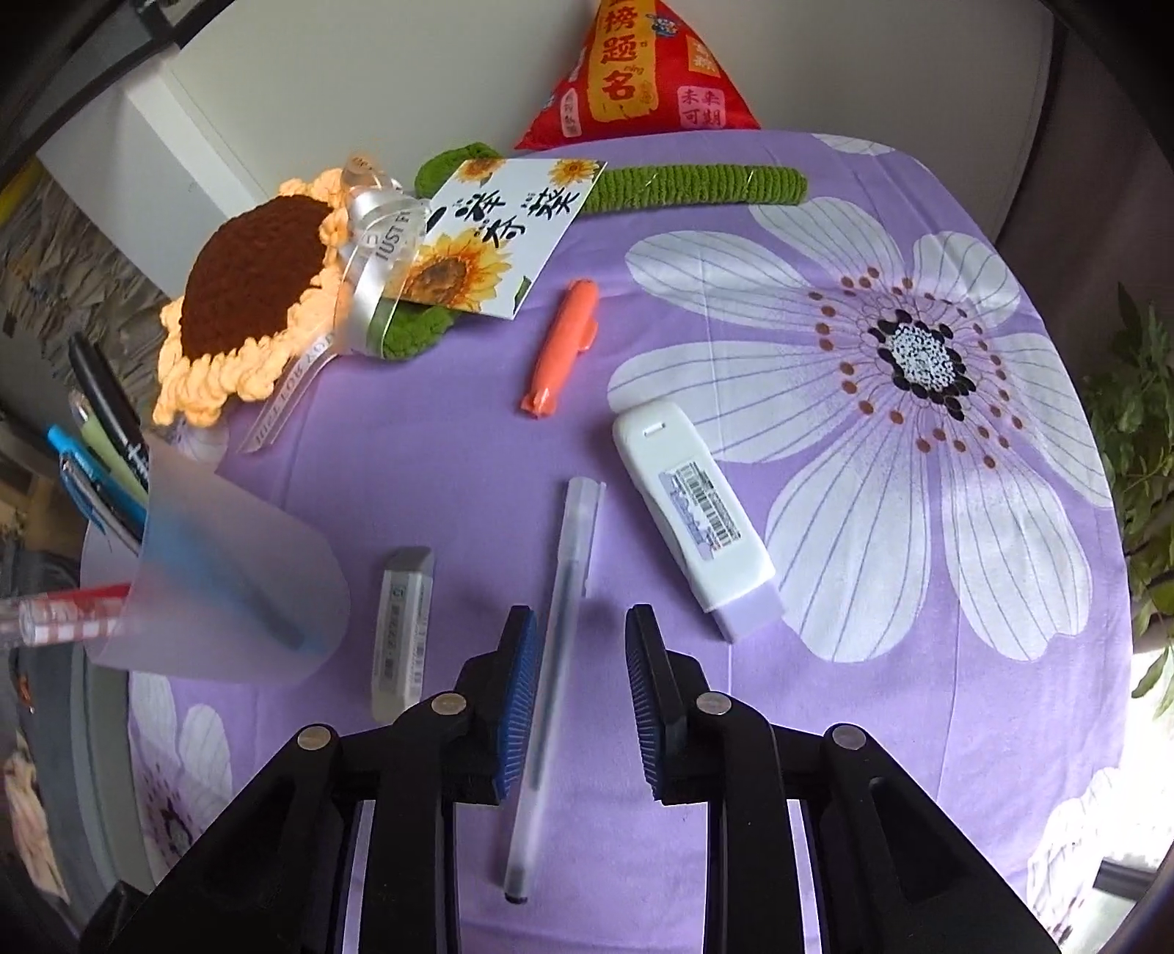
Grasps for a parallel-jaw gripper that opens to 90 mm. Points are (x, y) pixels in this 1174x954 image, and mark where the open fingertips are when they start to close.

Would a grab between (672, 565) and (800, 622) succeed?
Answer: No

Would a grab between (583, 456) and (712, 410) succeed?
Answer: Yes

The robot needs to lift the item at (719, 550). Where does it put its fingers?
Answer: [[629, 556], [759, 487]]

